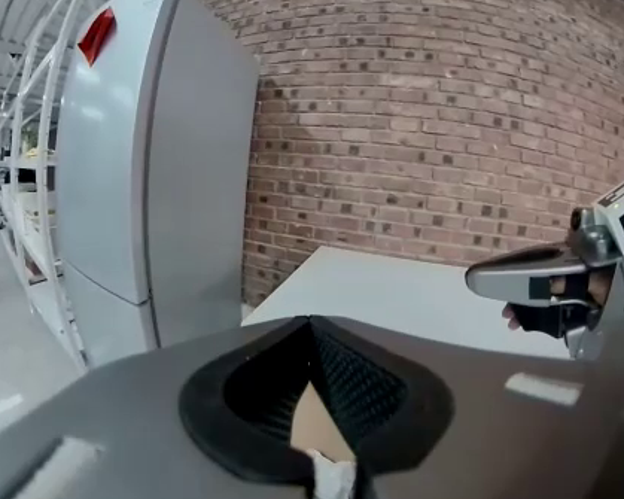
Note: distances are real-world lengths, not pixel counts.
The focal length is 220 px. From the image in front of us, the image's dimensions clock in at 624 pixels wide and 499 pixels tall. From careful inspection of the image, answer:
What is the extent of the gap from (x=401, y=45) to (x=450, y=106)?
0.328 metres

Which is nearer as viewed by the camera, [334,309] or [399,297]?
[334,309]

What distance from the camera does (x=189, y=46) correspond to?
0.400 m

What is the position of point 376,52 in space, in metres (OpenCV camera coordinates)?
(0.267, -0.789, 0.684)

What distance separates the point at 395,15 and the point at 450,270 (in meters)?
1.092

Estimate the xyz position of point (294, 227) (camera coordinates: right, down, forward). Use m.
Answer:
(-0.078, -0.097, 0.974)

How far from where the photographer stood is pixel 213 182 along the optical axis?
2.256 feet

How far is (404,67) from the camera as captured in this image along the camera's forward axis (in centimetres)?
67.6

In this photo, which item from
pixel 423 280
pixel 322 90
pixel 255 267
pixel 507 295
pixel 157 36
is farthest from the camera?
pixel 255 267

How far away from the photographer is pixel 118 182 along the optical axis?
394 mm

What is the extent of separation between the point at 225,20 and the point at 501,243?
1725mm

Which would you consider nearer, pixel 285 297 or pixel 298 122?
pixel 285 297

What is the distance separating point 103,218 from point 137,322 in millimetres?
276

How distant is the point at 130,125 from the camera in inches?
13.92

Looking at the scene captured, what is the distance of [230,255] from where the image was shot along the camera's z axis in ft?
2.953

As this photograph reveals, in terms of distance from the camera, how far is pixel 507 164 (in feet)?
2.230

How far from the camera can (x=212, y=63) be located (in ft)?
1.637

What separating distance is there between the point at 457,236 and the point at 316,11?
1177 millimetres

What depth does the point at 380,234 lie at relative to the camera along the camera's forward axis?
2.906 feet

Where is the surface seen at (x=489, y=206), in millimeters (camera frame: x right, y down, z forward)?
(701, -148, 743)

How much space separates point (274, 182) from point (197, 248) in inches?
17.35

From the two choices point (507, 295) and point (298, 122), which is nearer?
point (507, 295)

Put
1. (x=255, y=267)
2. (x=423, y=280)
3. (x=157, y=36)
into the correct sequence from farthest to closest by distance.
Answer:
1. (x=255, y=267)
2. (x=423, y=280)
3. (x=157, y=36)
